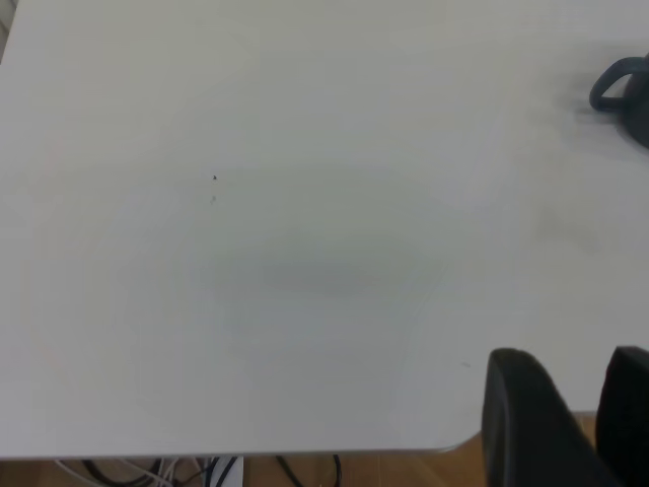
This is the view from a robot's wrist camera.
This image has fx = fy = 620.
Question: Please tell me the depth of the cup at (623, 86) as seen from the camera. (in metres)
Answer: 0.587 metres.

Question: depth of the surface at (307, 437)
(in metres)
Answer: 0.454 metres.

Question: Calculate the distance from the cup at (623, 86) to the surface at (307, 437). (in metres)
Answer: 0.431 metres.

Question: I want to know how far the surface at (383, 415) is from the camera. (in metres)
Answer: 0.460 metres.

Question: Checking: how far is the surface at (181, 203) from my camera right now in metres?
Answer: 0.542 metres.

Question: How far does the surface at (219, 142) sit from the surface at (173, 386) in metres?
Answer: 0.225 metres.

Question: need distance the surface at (226, 91) to the surface at (383, 415)
(in metres)
Answer: 0.336 metres.

